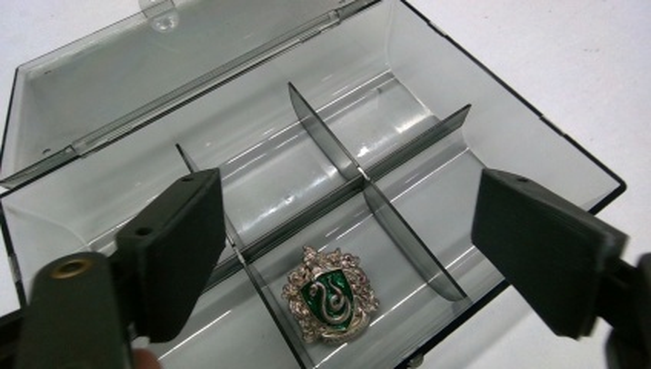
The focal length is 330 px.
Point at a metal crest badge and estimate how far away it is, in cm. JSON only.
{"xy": [329, 294], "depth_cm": 13.3}
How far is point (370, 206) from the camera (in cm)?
15.5
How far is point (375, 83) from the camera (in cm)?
18.9
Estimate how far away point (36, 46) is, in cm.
22.0
